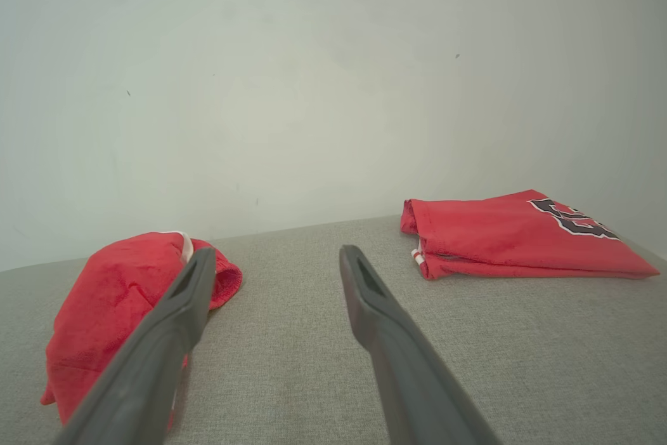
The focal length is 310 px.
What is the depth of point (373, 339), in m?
0.079
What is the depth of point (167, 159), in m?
0.611
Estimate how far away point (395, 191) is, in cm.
61.1
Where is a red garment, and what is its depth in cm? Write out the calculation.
Position in the image: (129, 273)
Opposite edges: (47, 377), (164, 233)
Apparent size = sqrt((164 - 47)**2 + (377 - 233)**2) = 186 px
Physical size ~ 15.7 cm
Depth = focal length * physical size / apparent size = 310 * 15.7 / 186 = 26.2 cm
